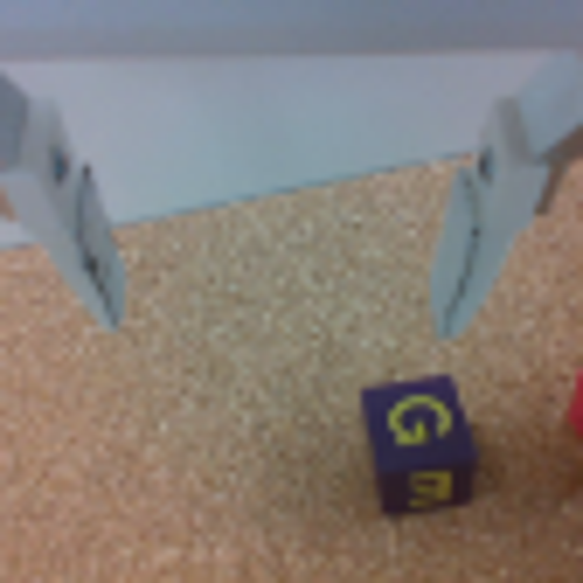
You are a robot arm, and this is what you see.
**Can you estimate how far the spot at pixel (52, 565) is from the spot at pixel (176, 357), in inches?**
around 3.9 inches

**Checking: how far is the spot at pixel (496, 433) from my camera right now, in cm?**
around 28.8 centimeters

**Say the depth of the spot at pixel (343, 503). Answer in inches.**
around 10.8 inches

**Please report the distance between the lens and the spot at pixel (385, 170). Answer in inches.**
around 15.8 inches

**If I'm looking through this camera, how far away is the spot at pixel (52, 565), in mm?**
around 271 millimeters

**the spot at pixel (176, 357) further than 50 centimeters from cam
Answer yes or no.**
no

